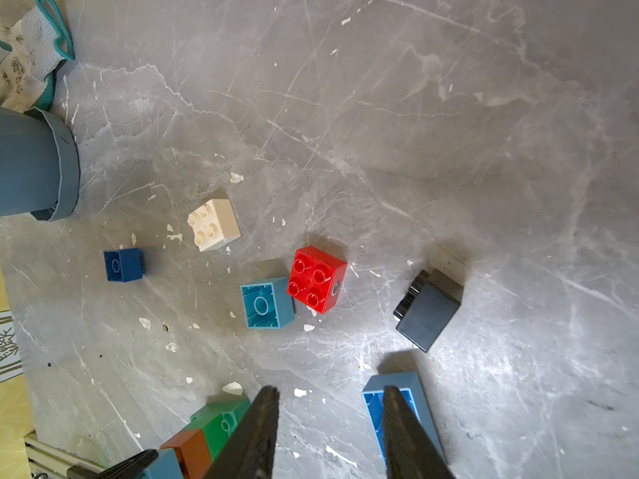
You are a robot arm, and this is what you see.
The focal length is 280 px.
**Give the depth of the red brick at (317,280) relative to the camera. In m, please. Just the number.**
0.188

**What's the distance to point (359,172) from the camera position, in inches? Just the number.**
7.5

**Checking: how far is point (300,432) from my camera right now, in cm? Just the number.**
23.4

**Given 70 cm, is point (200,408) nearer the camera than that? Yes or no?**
Yes

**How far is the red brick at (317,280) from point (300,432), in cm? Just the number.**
13.2

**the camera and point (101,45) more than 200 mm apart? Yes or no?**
Yes

